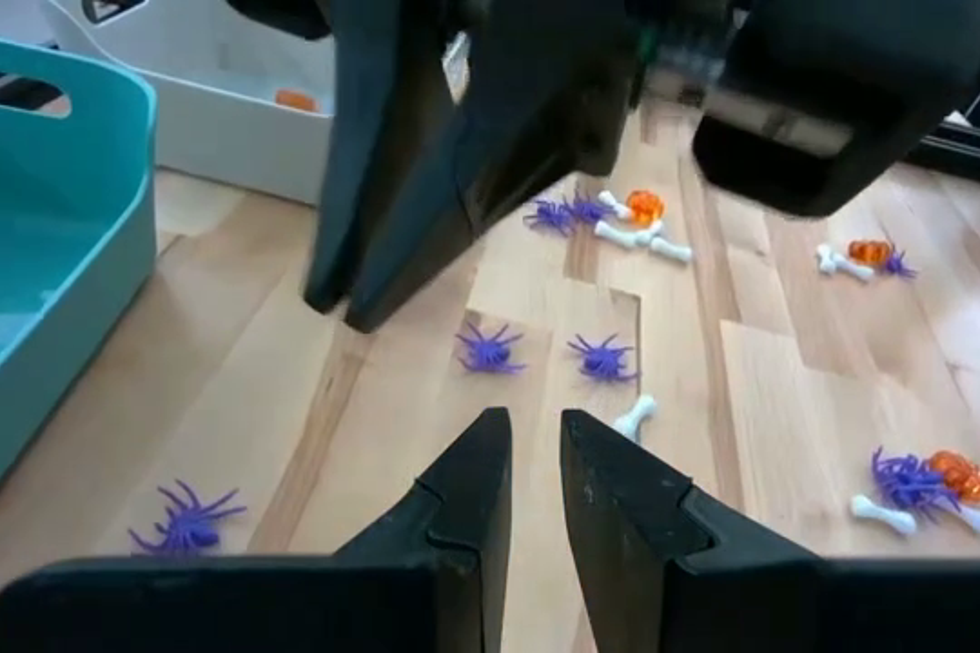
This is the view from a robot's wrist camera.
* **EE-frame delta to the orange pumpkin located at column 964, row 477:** 0.20 metres to the right, then 0.09 metres down, then 0.12 metres forward.
